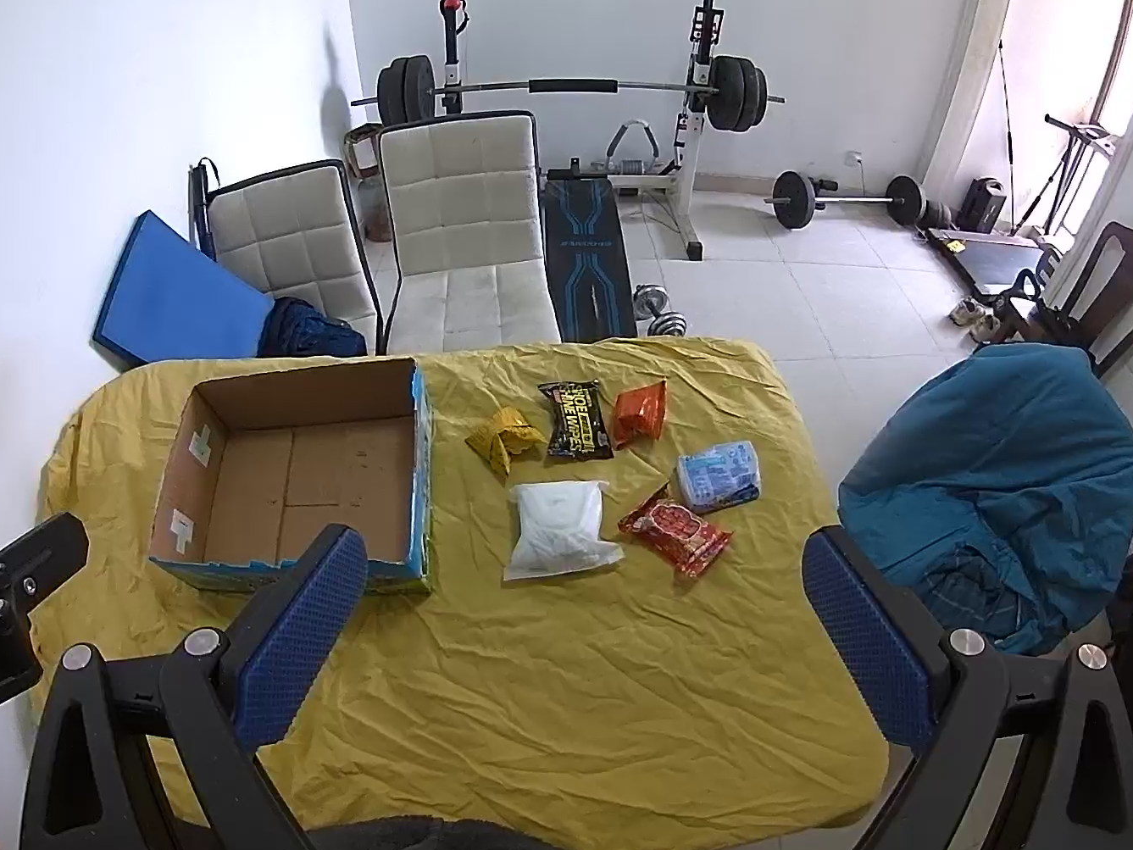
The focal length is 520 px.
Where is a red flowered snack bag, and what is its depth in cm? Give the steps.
Pixel: (665, 524)
Opposite edges: (659, 552), (690, 510)
Apparent size = √((690 − 659)² + (552 − 510)²) = 52 px
Physical size ≈ 6.1 cm
Distance from the camera = focal length × physical size ÷ apparent size = 520 × 6.1 ÷ 52 = 61.0 cm
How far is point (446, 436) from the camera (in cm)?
68.7
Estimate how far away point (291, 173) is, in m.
1.020
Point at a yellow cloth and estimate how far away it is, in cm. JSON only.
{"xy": [628, 712], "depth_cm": 46.9}
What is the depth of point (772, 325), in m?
1.972
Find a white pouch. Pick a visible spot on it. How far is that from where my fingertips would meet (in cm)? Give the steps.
Where the fingertips would meet: at (588, 523), depth ≈ 12.9 cm
White pouch: at (557, 513), depth ≈ 57.5 cm
Ahead = object depth − fingertip depth = 57.5 − 12.9 = 44.6 cm
Right of the fingertips ≈ -3.2 cm
Down from the fingertips ≈ 11.4 cm
Total distance = √(ahead² + right² + down²) = √(44.6² + (-3.2)² + 11.4²) = 46.1 cm
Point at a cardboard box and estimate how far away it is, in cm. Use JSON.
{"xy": [280, 455], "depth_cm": 64.0}
